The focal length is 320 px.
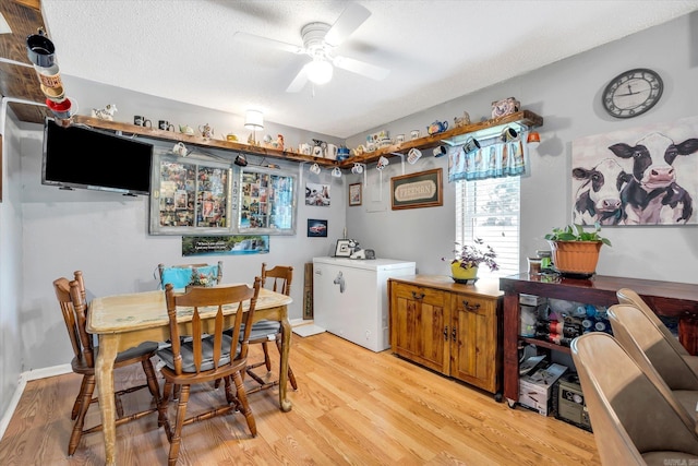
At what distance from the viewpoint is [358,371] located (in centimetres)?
279

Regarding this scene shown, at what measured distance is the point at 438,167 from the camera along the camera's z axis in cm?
338

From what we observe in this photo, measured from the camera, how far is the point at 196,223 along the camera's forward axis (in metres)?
3.38

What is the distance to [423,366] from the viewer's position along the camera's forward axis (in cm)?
286

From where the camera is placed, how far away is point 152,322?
5.66 feet

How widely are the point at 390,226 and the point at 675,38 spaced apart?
107 inches

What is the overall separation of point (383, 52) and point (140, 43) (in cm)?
175

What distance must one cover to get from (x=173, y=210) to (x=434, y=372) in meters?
2.95

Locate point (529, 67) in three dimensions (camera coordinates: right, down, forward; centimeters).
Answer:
(147, -135, 259)

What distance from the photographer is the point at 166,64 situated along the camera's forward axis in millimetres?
2566

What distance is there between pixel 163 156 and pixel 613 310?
3.62 meters

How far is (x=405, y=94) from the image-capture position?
3115 millimetres

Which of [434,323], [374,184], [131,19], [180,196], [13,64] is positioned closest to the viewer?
[13,64]

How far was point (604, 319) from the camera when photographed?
2.03 metres

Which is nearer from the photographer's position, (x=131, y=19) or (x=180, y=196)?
(x=131, y=19)

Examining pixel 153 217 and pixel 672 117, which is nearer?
pixel 672 117

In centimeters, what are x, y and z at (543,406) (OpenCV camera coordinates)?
(130, 116, 212)

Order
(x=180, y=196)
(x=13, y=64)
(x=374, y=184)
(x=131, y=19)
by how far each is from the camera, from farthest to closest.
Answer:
1. (x=374, y=184)
2. (x=180, y=196)
3. (x=131, y=19)
4. (x=13, y=64)

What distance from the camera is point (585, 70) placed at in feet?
7.80

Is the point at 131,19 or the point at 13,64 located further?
the point at 131,19

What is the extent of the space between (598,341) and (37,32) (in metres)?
2.51

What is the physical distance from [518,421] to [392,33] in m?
2.69

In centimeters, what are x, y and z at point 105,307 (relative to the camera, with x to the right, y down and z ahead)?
(-155, 47, 203)
